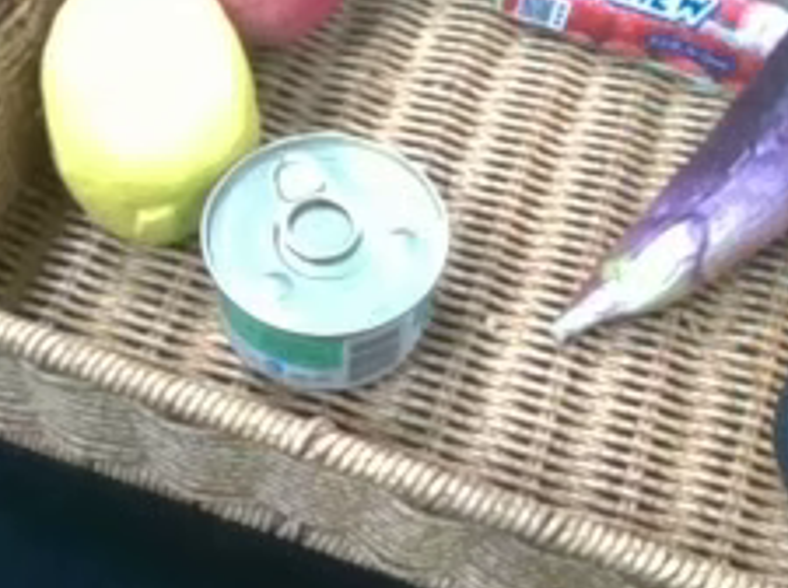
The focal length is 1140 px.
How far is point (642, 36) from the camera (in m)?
0.371
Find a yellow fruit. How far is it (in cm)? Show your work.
Position in the image: (141, 71)
Edge pixels: (47, 105), (253, 105)
Apparent size = 253 − 47 = 206 px
Physical size ≈ 5.8 cm
Depth = focal length × physical size ÷ apparent size = 1140 × 5.8 ÷ 206 = 32.1 cm
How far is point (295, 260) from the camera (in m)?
0.307
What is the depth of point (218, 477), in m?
0.300
